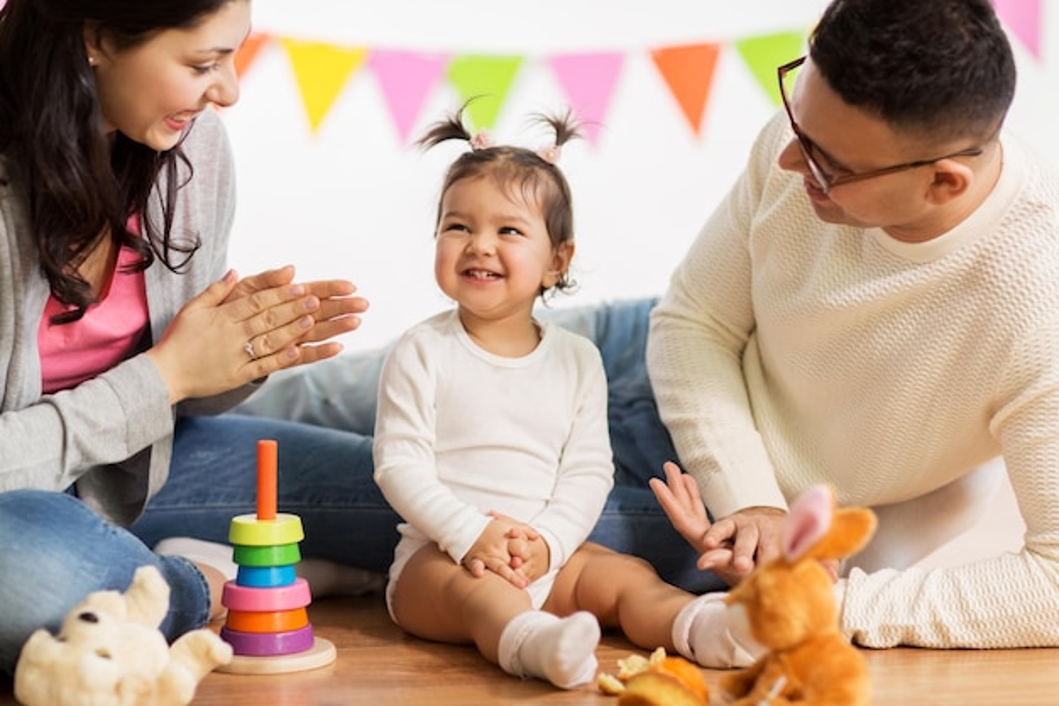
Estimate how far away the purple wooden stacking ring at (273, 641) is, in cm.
204.3
